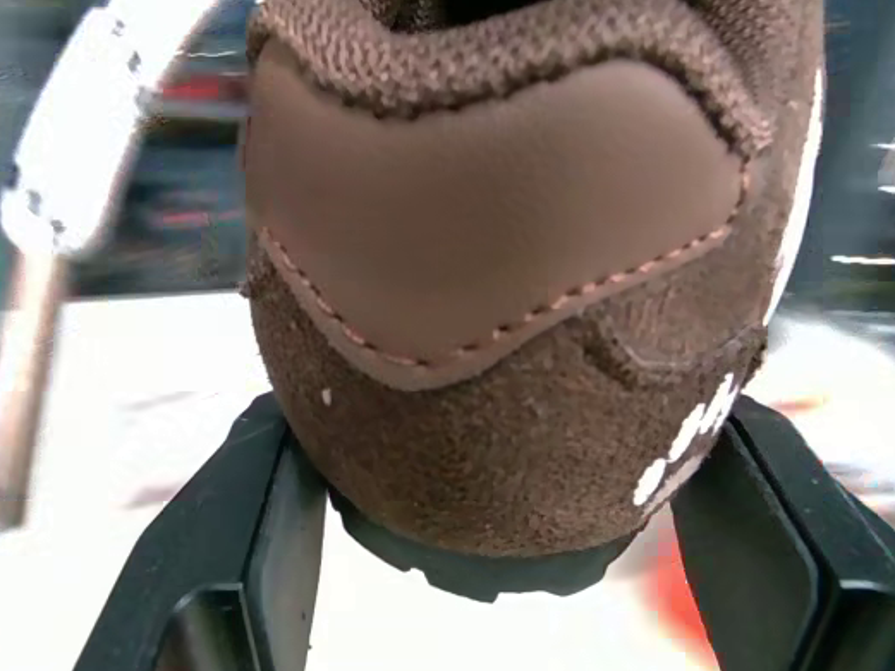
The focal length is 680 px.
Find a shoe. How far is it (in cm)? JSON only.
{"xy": [528, 165], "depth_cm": 5.5}
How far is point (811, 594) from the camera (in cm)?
6.2
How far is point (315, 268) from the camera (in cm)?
6.2
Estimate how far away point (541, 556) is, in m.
0.074
